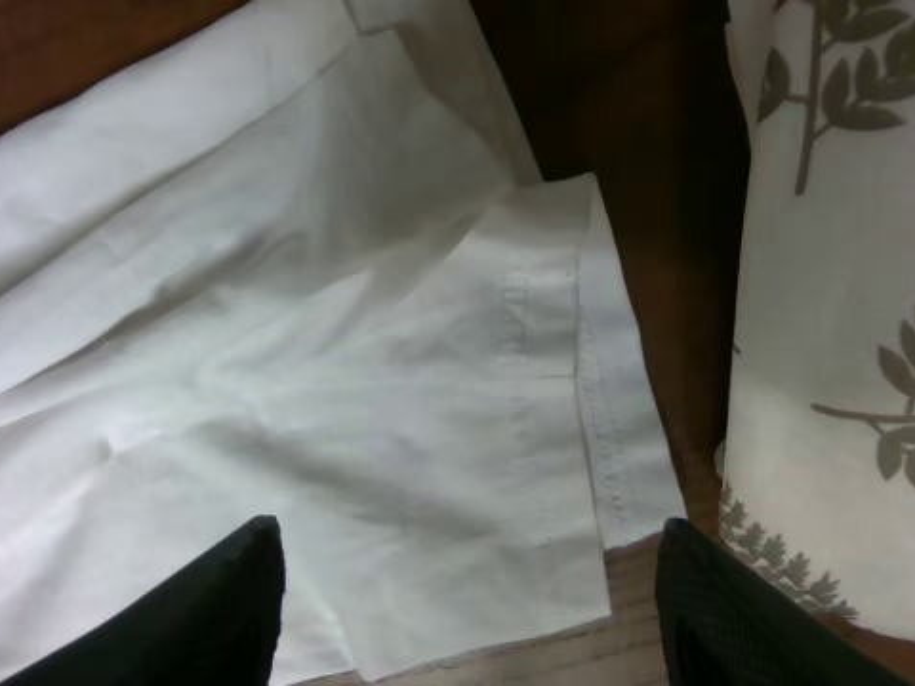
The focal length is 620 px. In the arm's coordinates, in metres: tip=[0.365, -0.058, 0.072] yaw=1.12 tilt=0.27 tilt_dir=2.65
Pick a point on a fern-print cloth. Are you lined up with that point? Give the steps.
Fern-print cloth: pixel (904, 507)
Spot straight below the gripper: (467, 417)
Gap right in the image ≈ 0.093 m
Gap up in the image ≈ -0.006 m
Image right, in the arm's axes = (cos(yaw), sin(yaw)) = (cos(1.12), sin(1.12)) = (0.436, 0.900)
Image up, in the arm's axes = (-sin(yaw), cos(yaw)) = (-0.900, 0.436)
Move = gap right * image right + gap up * image up = 0.093 * (0.436, 0.900) + (-0.006) * (-0.900, 0.436) = (0.046, 0.081) m
New position = tip + move = (0.365, -0.058) + (0.046, 0.081) = (0.411, 0.023) m
Distance to move = sqrt(0.046^2 + 0.081^2) = 0.093 m
Lined up (within 0.02 m)? 0.093 >= 0.02, so no
